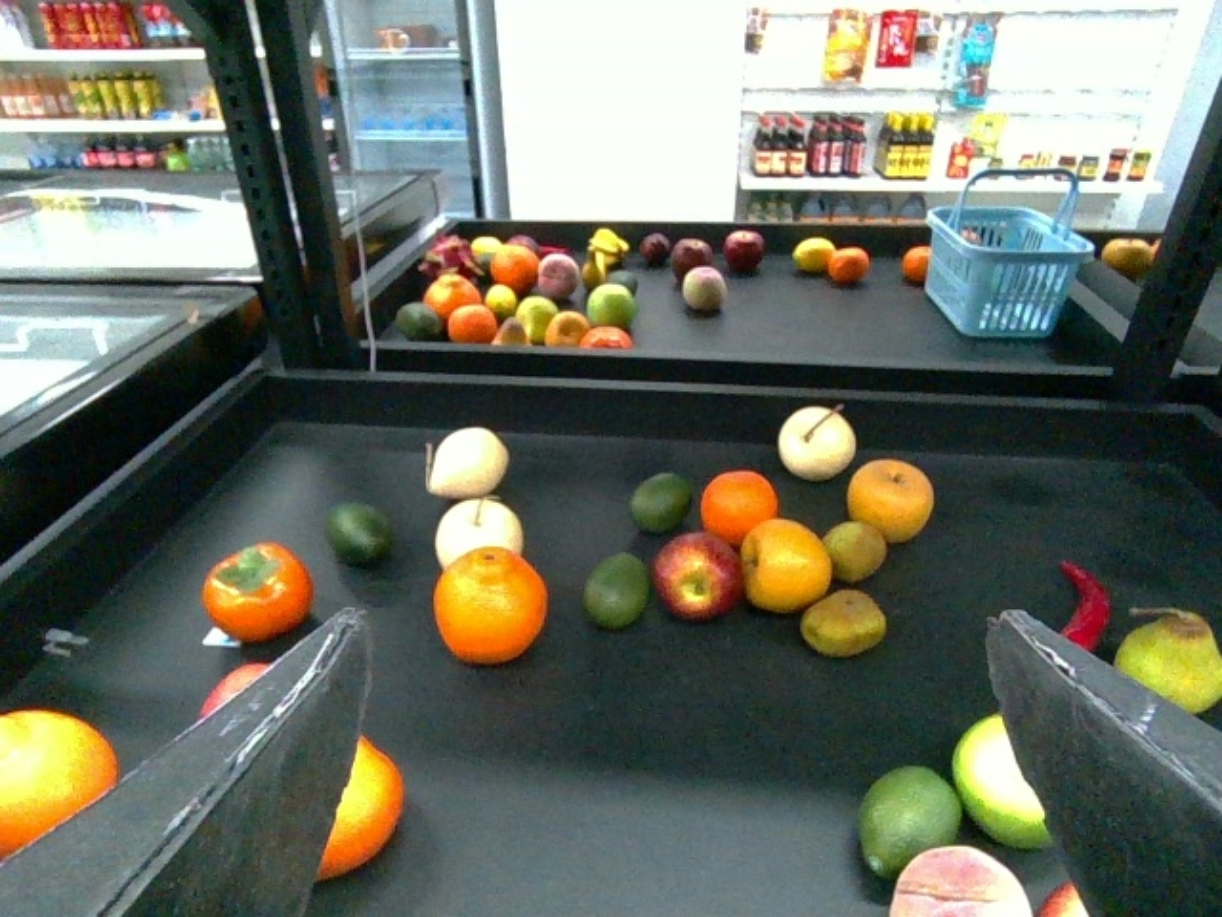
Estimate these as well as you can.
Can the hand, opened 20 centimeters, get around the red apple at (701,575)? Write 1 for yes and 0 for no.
1
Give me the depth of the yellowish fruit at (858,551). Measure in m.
The depth is 0.750 meters.
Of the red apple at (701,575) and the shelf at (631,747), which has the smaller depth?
The shelf is in front.
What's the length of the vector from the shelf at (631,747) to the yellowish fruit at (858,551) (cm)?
About 30.7 centimeters apart.
